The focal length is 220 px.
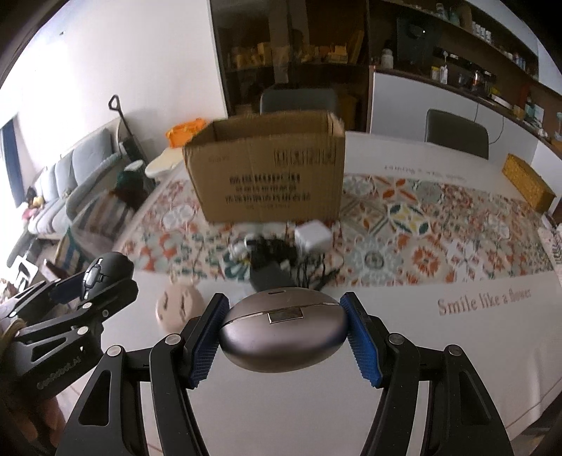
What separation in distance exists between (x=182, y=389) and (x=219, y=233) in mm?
325

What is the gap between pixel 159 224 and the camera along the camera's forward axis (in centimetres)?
39.4

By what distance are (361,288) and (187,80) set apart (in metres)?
1.791

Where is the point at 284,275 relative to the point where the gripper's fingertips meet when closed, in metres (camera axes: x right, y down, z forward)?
(-0.001, 0.004, 0.129)

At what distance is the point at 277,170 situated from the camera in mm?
277

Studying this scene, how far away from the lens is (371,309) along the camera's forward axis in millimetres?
247

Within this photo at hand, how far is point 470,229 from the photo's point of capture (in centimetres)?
31.8

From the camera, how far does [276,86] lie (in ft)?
3.384

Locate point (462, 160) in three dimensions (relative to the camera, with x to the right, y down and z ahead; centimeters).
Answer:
(63.1, -28.9, 53.1)

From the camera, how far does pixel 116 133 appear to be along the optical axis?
1.333 m

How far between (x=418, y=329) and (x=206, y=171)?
0.356m

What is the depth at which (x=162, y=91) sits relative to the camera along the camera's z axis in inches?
48.38

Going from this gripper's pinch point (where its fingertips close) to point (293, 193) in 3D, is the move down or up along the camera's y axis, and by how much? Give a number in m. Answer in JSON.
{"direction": "up", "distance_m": 0.105}

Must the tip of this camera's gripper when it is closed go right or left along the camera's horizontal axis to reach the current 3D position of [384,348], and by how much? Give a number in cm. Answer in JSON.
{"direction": "right", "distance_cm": 3.5}

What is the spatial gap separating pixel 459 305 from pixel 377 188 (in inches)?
11.15

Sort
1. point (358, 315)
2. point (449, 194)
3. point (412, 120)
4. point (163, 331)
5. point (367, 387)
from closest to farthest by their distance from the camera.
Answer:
1. point (358, 315)
2. point (367, 387)
3. point (163, 331)
4. point (449, 194)
5. point (412, 120)

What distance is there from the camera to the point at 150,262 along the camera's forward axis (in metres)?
0.328

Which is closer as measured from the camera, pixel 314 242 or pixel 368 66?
pixel 314 242

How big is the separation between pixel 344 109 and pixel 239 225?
1129mm

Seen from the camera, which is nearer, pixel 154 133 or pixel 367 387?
pixel 367 387

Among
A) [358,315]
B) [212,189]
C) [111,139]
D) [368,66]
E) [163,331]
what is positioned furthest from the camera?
[111,139]

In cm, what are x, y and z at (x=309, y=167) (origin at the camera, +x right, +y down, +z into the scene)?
(3.3, -9.7, 27.0)

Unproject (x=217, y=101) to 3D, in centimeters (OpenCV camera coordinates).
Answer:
(-50.3, -105.7, 133.0)

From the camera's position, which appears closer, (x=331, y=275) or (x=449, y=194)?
(x=331, y=275)

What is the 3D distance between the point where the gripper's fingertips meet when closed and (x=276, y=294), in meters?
0.037

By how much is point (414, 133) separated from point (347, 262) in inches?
43.73

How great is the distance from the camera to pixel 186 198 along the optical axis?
446 mm
